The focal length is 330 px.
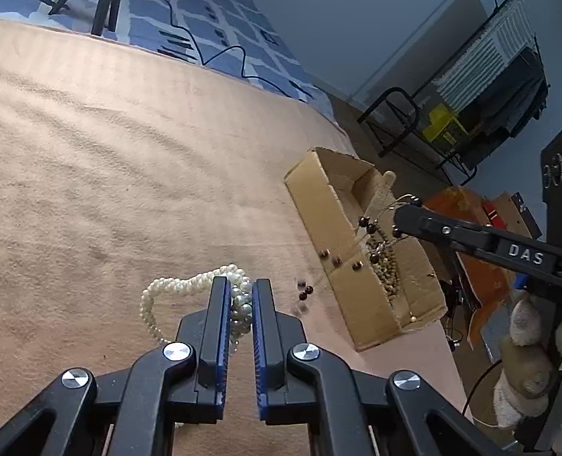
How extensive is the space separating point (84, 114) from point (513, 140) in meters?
3.606

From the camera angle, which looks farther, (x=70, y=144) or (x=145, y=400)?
(x=70, y=144)

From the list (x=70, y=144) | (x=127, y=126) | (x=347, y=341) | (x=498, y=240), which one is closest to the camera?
(x=498, y=240)

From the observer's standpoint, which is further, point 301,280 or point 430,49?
point 430,49

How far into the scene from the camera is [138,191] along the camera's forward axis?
281 mm

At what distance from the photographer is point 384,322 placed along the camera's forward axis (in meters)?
0.325

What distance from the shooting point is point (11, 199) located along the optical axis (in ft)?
0.628

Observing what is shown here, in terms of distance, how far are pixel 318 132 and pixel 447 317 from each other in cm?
116.4

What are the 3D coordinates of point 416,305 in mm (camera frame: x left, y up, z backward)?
(-206, -118, -457)

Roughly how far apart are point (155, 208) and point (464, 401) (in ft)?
1.910

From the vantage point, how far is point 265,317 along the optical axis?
0.097m

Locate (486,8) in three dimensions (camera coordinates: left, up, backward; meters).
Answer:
(-1.635, 1.581, -1.707)

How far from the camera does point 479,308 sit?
4.880 feet

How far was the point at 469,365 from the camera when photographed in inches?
50.11

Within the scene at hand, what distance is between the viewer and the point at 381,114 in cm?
237.7

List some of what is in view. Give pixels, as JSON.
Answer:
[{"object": "white pearl strand", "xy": [177, 284]}]

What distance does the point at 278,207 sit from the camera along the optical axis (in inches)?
15.97

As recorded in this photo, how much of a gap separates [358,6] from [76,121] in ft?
6.124
